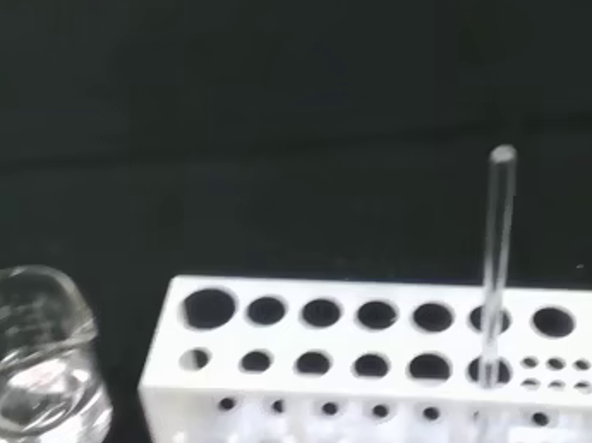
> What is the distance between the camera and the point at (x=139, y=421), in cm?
Roughly 60.6 centimeters from the viewpoint.
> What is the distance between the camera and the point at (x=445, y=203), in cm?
Roughly 70.8 centimeters from the viewpoint.
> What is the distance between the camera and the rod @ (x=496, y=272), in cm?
Roughly 42.6 centimeters from the viewpoint.
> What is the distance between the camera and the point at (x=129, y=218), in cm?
Roughly 72.3 centimeters from the viewpoint.
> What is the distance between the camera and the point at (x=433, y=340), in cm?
Roughly 51.7 centimeters from the viewpoint.
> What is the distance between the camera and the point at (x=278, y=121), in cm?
Roughly 78.6 centimeters from the viewpoint.
